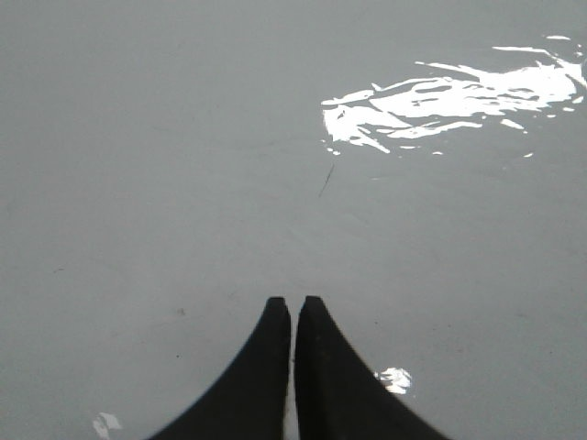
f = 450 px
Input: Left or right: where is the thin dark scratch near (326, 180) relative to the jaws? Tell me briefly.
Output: Relative to my fingers, the thin dark scratch near (326, 180) is on my right.
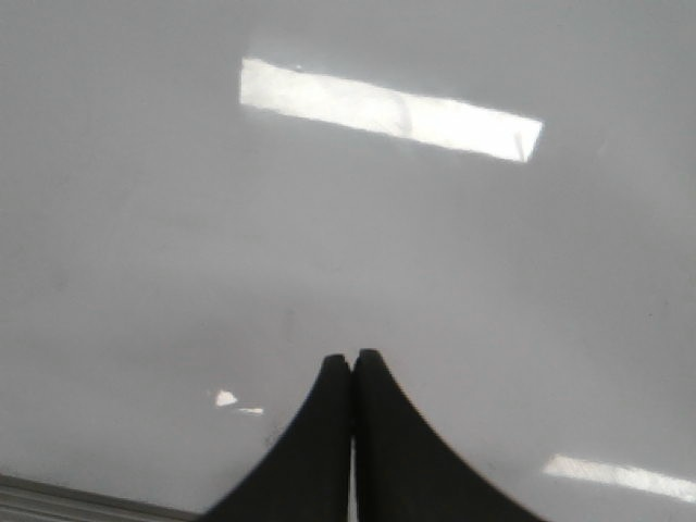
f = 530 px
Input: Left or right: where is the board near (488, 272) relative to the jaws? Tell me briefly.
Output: Relative to my fingers, the board near (488, 272) is on my right.
